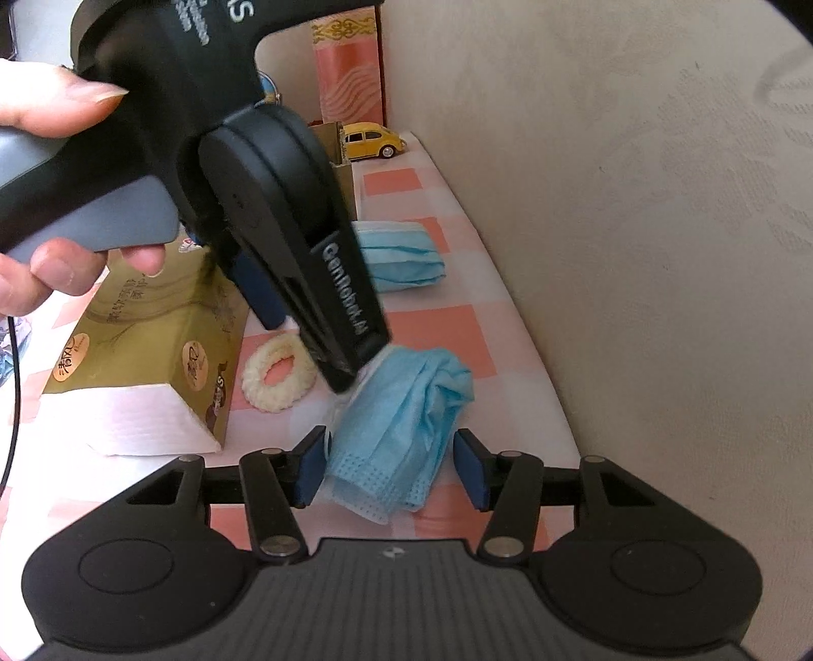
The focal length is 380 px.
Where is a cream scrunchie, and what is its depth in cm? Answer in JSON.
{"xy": [278, 398], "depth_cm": 19.9}
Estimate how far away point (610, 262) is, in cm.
13.8
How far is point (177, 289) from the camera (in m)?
0.172
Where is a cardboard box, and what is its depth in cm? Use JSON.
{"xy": [142, 377], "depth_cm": 13.5}
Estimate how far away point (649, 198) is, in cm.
10.5
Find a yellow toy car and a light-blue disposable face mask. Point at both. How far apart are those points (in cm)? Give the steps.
Yellow toy car: pixel (365, 139), depth ≈ 40.8 cm
Light-blue disposable face mask: pixel (394, 430), depth ≈ 12.9 cm
Gap in the image plane ≈ 28.3 cm
Depth gap = 40.8 - 12.9 = 27.9 cm
Straight-line distance = √(gap in the image plane² + depth gap²) = √(28.3² + 27.9²) = 39.7 cm
